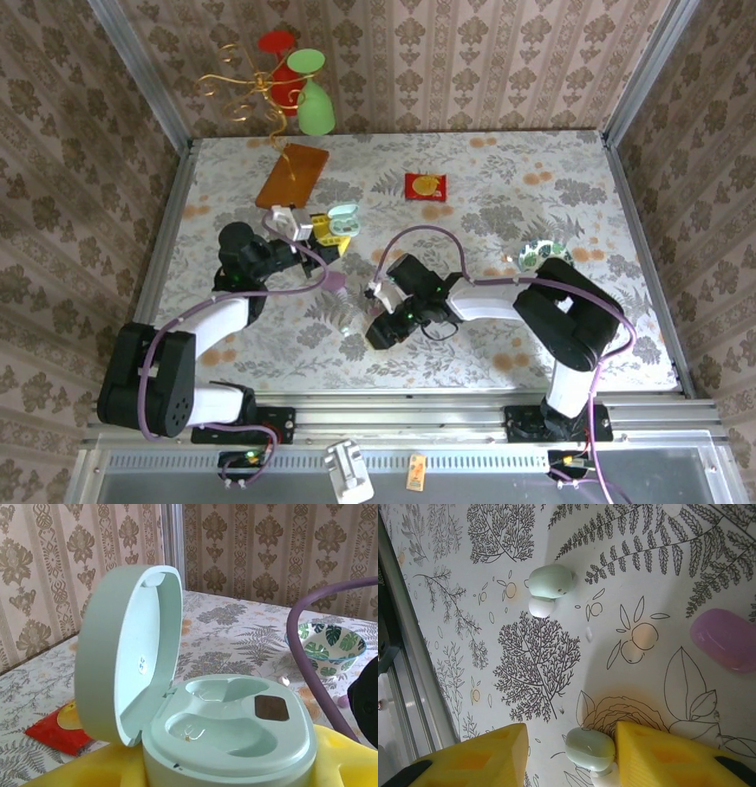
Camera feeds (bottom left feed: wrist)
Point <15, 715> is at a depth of 470 millimeters.
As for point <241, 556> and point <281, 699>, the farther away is point <241, 556>.
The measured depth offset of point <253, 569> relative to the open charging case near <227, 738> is 742 millimeters.
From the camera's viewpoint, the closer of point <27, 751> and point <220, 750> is point <220, 750>.
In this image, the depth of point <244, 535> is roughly 792 millimeters.
